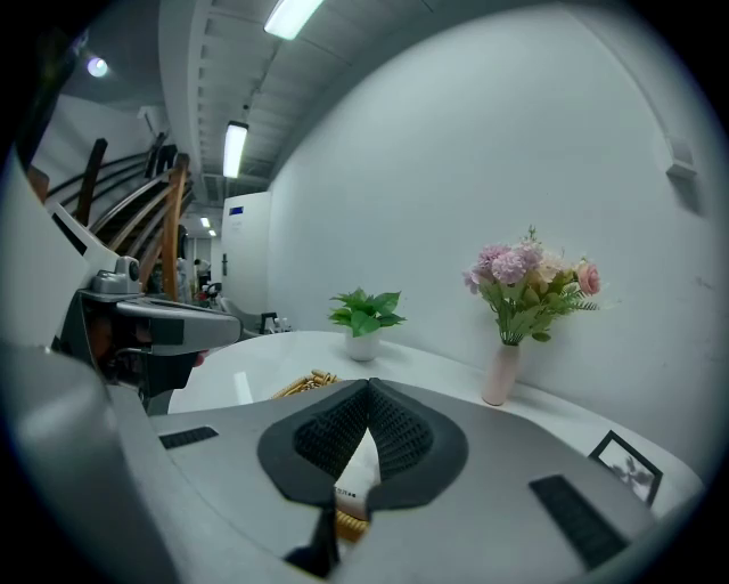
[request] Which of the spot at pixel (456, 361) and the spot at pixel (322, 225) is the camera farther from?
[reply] The spot at pixel (322, 225)
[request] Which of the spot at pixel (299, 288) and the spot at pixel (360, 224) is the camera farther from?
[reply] The spot at pixel (299, 288)
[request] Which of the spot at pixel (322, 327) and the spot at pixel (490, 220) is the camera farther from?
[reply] The spot at pixel (322, 327)
